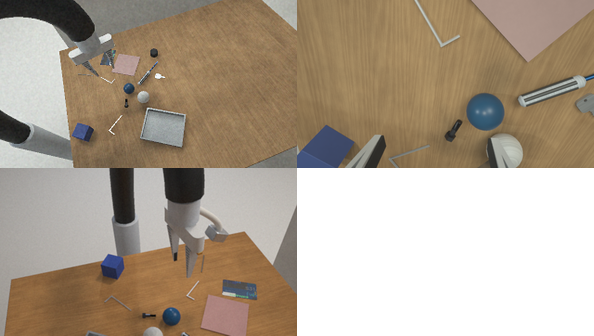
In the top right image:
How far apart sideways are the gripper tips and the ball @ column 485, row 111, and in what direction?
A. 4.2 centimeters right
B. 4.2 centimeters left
A. 4.2 centimeters right
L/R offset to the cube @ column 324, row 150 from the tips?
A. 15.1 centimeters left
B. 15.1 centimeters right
A. 15.1 centimeters left
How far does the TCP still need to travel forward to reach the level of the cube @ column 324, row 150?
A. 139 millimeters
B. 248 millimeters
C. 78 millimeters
C. 78 millimeters
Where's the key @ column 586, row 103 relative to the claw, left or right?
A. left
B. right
B. right
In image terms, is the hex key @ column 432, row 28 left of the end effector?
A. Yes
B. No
A. Yes
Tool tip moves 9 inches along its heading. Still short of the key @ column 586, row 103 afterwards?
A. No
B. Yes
A. No
